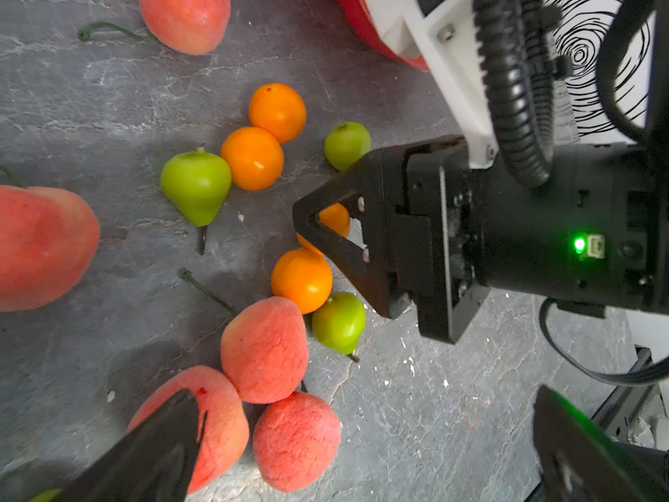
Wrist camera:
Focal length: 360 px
Can you tell me how I should move the hand, sideways, vertically and forward or back, to get to the peach located at (218, 421)? Answer: 0.057 m to the left; 0.048 m down; 0.029 m forward
